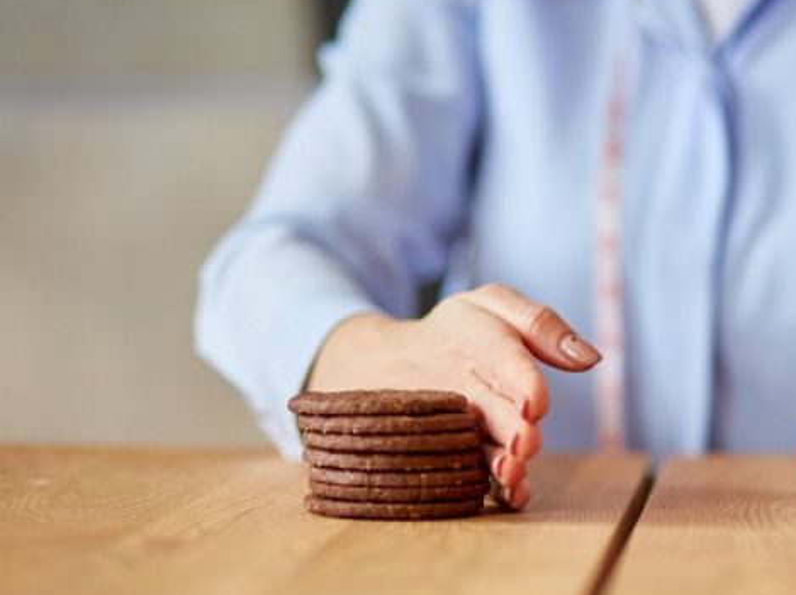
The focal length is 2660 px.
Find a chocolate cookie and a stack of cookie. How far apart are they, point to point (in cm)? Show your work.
Chocolate cookie: pixel (389, 424), depth ≈ 109.8 cm
Stack of cookie: pixel (391, 455), depth ≈ 110.8 cm
Difference across the image ≈ 1.3 cm
Depth difference = 110.8 − 109.8 = 1.0 cm
Distance = √(difference across the image² + depth difference²) = √(1.3² + 1.0²) = 1.6 cm
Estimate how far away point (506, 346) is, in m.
1.157
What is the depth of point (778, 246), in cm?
157.7
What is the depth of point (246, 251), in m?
1.458
